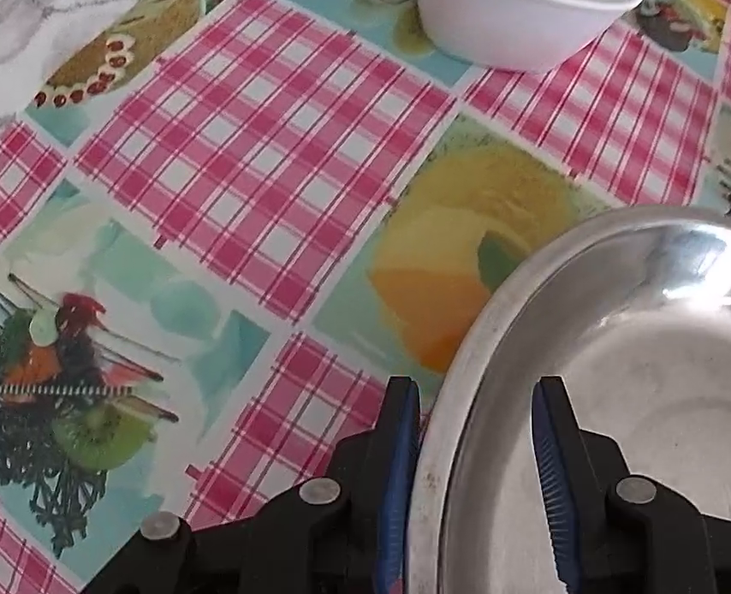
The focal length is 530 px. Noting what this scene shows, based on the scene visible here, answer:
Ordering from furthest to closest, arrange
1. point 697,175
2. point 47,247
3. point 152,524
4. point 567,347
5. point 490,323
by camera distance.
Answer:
point 697,175
point 47,247
point 567,347
point 490,323
point 152,524

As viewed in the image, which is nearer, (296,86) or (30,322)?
(30,322)

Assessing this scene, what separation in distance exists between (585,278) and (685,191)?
0.13m

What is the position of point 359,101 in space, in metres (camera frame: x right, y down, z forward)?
(-0.004, -0.082, 0.213)

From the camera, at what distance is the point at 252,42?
0.712 feet

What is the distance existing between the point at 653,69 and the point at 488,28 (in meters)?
0.12

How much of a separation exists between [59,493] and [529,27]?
251 mm

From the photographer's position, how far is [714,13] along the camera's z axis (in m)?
0.27

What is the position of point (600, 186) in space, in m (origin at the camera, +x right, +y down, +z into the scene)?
(0.104, -0.049, 0.213)

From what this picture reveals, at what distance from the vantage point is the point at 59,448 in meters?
0.15

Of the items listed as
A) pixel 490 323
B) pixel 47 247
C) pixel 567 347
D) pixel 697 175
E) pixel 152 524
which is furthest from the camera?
pixel 697 175

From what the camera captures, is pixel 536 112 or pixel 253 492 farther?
pixel 536 112

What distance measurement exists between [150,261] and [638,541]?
175 mm

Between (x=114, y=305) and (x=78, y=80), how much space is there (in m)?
0.11

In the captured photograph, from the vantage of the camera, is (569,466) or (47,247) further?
(47,247)

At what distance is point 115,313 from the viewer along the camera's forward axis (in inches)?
6.90

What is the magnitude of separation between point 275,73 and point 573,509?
205 mm

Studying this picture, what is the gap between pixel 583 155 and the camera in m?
0.22

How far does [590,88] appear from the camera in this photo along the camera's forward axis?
232 mm

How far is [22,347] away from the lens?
16.4 cm

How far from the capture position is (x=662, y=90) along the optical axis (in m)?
0.24

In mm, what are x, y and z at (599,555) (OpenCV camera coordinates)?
(32, 38, 64)

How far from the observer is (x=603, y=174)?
21.6 centimetres
